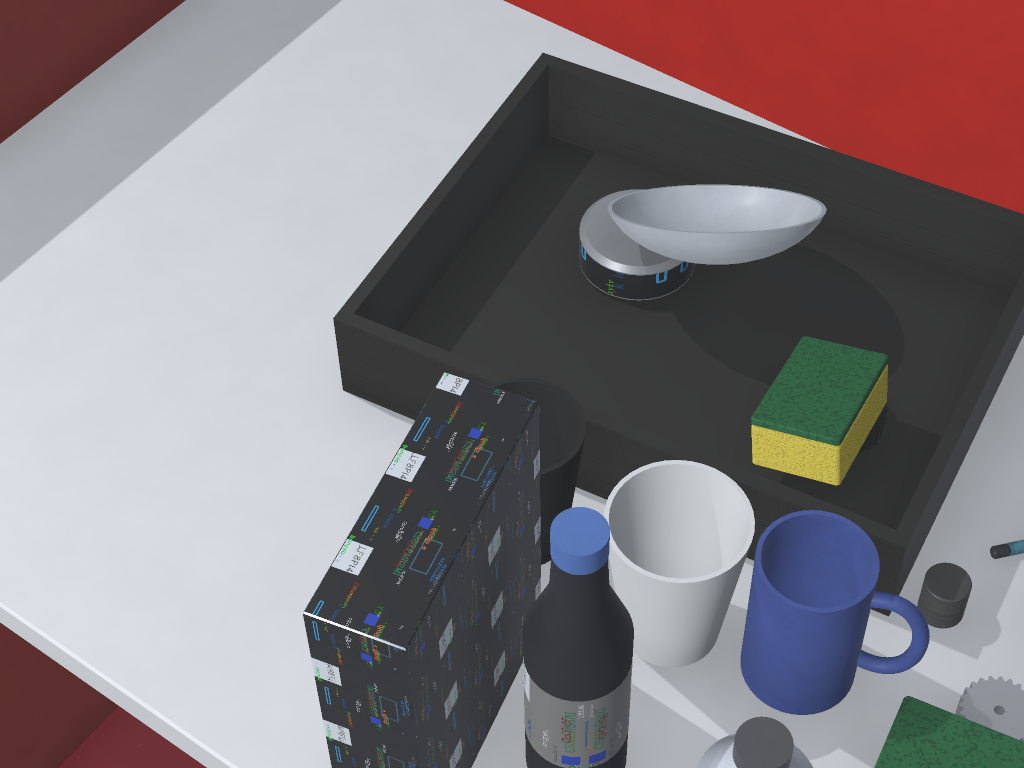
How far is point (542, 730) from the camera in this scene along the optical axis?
1.054 m

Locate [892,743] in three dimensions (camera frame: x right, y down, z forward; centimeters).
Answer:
(21.9, 20.6, 108.4)

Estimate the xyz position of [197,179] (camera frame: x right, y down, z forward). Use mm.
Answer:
(-240, -156, 1443)

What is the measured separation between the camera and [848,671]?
111.8cm

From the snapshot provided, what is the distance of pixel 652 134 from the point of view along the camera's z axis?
140.6cm

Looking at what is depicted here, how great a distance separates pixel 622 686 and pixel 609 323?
14.75 inches

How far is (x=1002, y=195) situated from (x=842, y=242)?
0.247 metres

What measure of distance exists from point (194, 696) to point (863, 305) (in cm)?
54.3

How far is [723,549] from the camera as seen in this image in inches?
45.03

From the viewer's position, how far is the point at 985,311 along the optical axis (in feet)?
4.392

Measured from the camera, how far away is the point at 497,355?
1.320m

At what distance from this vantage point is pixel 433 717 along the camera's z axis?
100.1 cm

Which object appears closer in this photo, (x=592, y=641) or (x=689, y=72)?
(x=592, y=641)

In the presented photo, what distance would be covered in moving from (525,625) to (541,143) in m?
0.541

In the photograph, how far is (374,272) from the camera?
1.275 m

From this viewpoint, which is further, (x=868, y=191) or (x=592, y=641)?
(x=868, y=191)

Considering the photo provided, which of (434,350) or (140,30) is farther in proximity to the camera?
(140,30)
